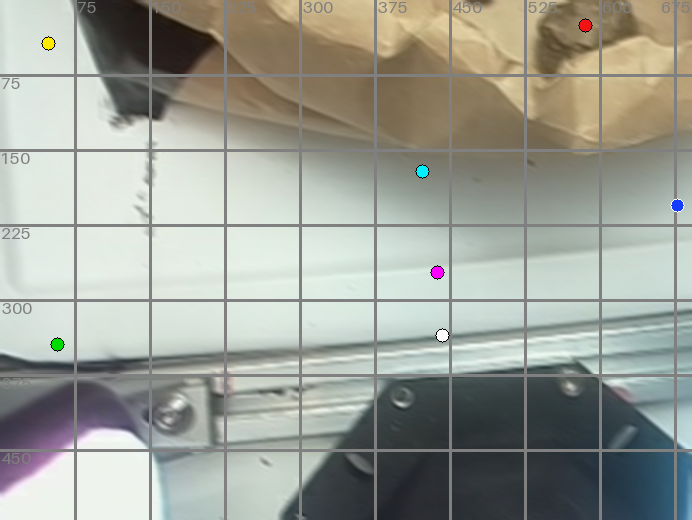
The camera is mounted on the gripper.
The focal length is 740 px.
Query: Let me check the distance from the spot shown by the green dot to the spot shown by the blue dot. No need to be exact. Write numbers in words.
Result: Twenty-five centimetres.
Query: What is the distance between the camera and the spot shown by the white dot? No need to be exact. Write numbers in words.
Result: Twenty-nine centimetres.
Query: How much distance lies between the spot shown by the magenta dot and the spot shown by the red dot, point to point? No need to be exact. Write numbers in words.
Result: Eleven centimetres.
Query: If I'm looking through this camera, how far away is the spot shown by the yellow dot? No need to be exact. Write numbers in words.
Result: Twenty-nine centimetres.
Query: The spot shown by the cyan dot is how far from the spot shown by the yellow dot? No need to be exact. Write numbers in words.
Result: Sixteen centimetres.
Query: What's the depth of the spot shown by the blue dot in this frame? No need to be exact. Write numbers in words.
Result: Twenty-seven centimetres.
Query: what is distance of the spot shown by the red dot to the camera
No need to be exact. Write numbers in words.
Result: Twenty-five centimetres.
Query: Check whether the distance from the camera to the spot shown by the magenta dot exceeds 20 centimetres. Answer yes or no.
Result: Yes.
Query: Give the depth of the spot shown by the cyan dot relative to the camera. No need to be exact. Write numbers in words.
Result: Twenty-eight centimetres.
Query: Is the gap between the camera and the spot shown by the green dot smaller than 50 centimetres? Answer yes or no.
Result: Yes.
